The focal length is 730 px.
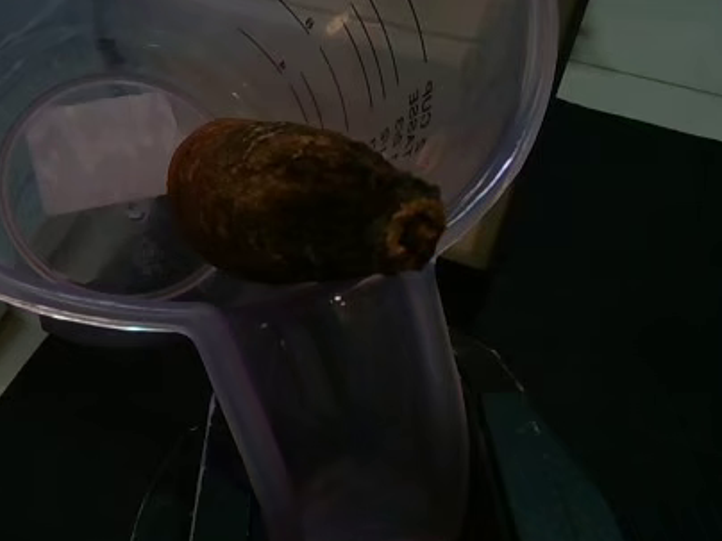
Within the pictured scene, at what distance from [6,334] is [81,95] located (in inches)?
29.61

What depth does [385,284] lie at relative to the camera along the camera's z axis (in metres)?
0.075

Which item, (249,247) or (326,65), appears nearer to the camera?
(249,247)

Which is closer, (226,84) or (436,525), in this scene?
(436,525)

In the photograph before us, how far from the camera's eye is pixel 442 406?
0.253 feet

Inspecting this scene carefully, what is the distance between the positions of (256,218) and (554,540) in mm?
41

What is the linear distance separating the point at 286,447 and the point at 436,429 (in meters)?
0.016

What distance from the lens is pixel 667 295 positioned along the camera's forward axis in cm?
91.5

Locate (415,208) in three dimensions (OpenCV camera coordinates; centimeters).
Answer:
(0.5, -0.5, 6.4)

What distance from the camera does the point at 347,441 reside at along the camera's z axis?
8.0 centimetres

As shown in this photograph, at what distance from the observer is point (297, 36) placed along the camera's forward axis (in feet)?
0.514

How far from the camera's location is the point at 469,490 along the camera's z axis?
0.253 feet

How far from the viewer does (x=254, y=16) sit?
0.158 meters

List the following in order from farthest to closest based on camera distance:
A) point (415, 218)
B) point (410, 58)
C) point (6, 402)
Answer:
1. point (6, 402)
2. point (410, 58)
3. point (415, 218)

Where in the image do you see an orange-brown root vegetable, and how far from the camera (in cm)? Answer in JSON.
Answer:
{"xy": [302, 200], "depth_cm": 6.8}

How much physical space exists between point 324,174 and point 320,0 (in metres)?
0.096

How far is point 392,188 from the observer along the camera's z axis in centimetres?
6.4

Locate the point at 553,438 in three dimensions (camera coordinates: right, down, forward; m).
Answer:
(0.019, 0.017, 0.076)
